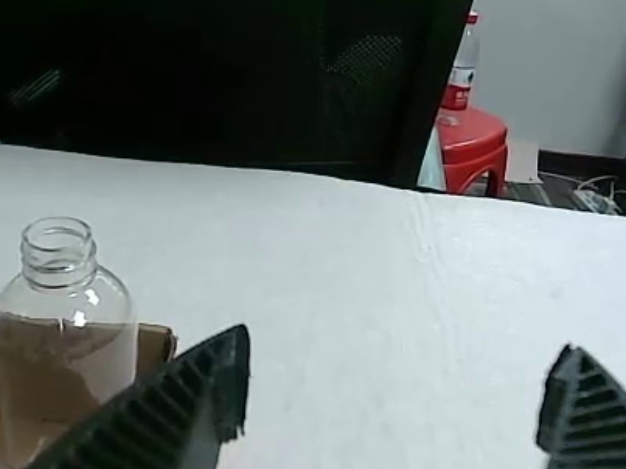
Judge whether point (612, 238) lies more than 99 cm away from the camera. No
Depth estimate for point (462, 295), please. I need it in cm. 37.7
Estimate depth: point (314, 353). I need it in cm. 32.5
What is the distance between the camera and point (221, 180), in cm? 45.4
